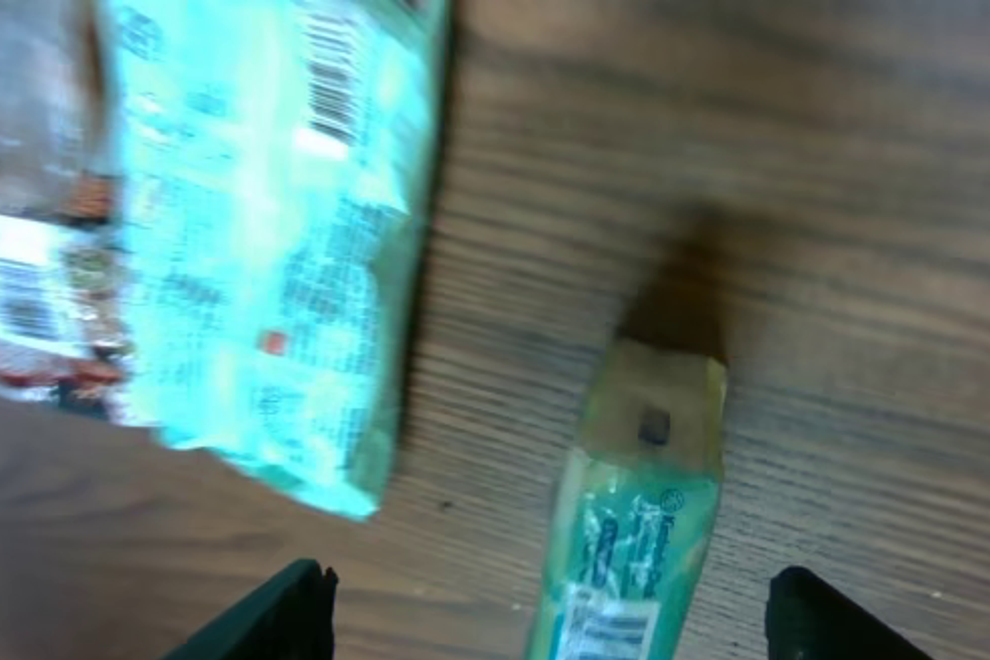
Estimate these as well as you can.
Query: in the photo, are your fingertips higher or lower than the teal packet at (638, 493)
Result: lower
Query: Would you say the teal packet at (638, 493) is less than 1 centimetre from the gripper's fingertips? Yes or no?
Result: no
